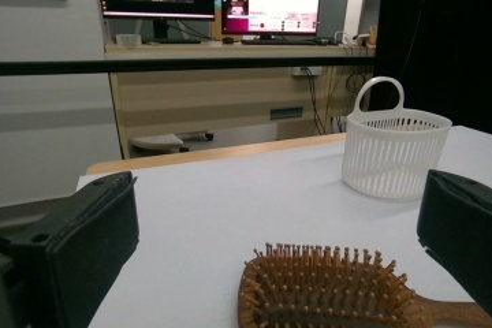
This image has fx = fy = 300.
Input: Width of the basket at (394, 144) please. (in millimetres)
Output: 124mm
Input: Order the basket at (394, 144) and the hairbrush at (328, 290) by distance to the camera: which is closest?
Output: the hairbrush
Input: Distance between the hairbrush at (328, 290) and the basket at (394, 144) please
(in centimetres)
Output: 20cm
